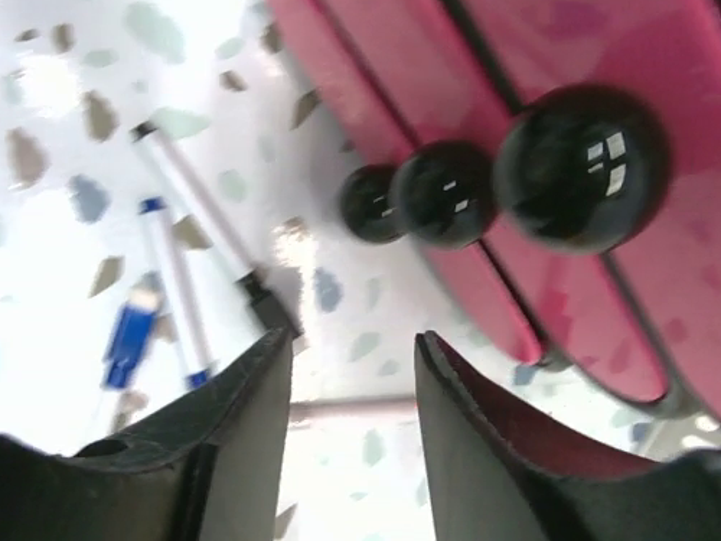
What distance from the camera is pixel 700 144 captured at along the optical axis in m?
0.093

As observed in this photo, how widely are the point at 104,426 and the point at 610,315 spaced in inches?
7.59

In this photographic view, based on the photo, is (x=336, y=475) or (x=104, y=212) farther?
(x=336, y=475)

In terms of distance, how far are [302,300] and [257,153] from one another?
0.212ft

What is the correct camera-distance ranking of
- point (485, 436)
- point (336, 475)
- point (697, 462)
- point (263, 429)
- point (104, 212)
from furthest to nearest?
point (336, 475) → point (104, 212) → point (263, 429) → point (485, 436) → point (697, 462)

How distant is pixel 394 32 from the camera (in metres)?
0.152

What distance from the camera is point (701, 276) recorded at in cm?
11.4

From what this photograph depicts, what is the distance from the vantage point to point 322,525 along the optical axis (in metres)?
0.256

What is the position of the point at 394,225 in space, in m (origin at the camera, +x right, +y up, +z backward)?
(0.012, 0.016, -0.208)

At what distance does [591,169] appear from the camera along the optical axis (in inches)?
3.64

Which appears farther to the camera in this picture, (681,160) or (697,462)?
(681,160)

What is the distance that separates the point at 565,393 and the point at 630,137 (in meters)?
0.218

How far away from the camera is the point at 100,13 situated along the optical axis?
0.216 metres

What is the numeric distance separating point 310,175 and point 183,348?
8.9 centimetres

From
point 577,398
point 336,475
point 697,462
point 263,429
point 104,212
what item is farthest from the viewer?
point 577,398

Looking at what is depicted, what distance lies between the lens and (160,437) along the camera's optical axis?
78 mm

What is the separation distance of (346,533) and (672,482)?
0.250m

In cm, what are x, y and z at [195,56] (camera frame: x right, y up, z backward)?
(-6.6, 8.5, -22.6)

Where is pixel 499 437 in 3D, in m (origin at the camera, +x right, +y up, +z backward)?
(0.019, -0.023, -0.078)

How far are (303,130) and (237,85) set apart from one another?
0.032 m

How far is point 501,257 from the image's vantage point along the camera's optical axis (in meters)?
0.190

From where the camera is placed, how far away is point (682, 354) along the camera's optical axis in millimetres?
139

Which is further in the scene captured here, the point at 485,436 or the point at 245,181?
the point at 245,181
